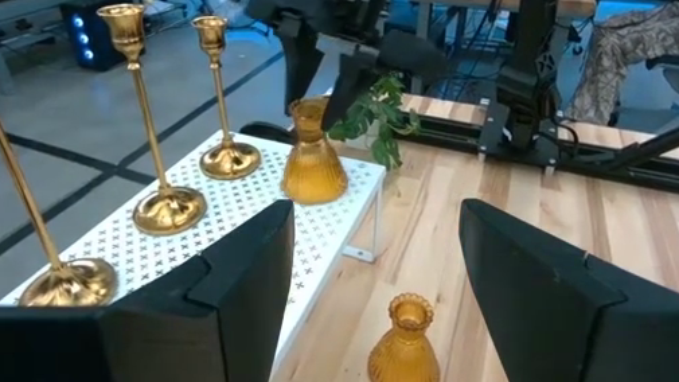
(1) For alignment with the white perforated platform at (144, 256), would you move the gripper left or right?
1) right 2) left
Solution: 2)
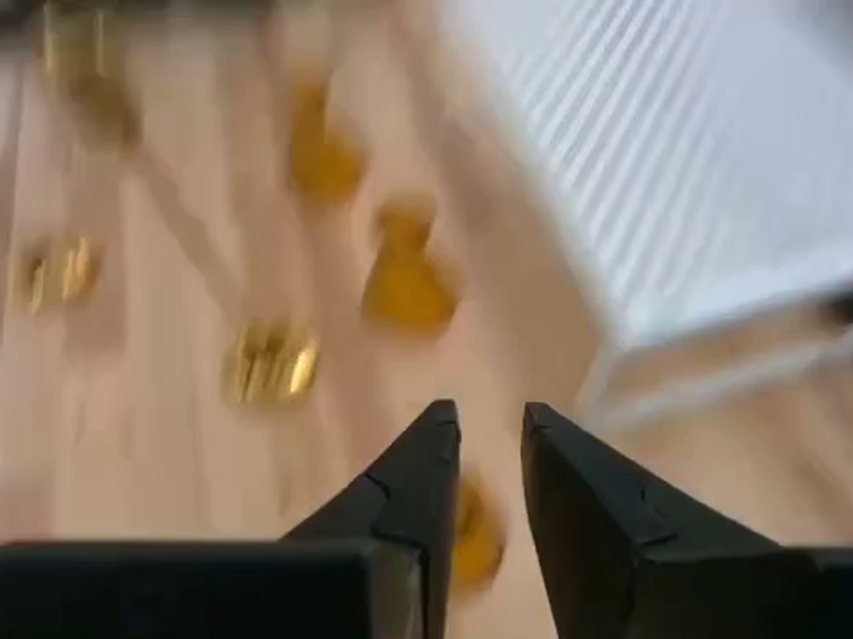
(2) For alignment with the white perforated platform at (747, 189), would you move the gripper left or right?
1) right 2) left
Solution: 1)
